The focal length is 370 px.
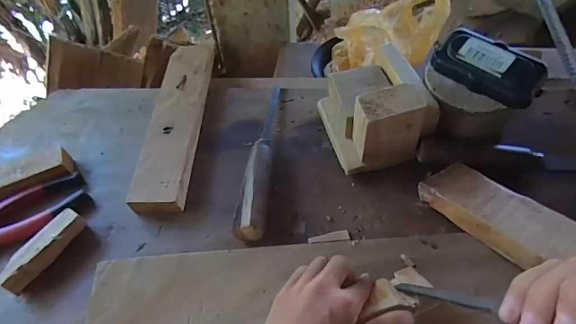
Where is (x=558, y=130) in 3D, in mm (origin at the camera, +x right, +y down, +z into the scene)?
(325, -37, 446)

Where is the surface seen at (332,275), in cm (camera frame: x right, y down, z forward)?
(3.4, 8.6, 28.2)

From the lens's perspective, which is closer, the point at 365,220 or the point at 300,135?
the point at 365,220

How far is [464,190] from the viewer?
37.0cm

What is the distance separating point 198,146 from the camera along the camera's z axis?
47.2cm

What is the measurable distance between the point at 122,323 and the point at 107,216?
5.35 inches

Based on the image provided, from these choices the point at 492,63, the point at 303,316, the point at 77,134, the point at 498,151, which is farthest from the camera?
the point at 77,134

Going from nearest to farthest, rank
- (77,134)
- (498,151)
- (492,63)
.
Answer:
1. (492,63)
2. (498,151)
3. (77,134)

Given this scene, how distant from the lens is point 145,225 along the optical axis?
1.359 ft

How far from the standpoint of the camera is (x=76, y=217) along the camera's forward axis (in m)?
0.397

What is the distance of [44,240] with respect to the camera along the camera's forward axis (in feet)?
1.238

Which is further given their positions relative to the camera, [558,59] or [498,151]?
[558,59]

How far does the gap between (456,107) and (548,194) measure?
12.5cm

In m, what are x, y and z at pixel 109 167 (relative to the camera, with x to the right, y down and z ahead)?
(-0.226, 0.007, 0.471)

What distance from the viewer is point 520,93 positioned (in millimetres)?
369

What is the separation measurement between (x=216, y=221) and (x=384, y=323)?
0.691 ft

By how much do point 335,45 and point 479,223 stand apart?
1.347ft

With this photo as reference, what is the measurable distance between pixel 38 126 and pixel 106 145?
0.420 feet

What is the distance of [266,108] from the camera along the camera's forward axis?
1.662 ft

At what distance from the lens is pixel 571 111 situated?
46.4cm

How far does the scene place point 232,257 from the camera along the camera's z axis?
0.366 m

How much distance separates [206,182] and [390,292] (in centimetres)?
24.0

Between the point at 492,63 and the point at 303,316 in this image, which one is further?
the point at 492,63
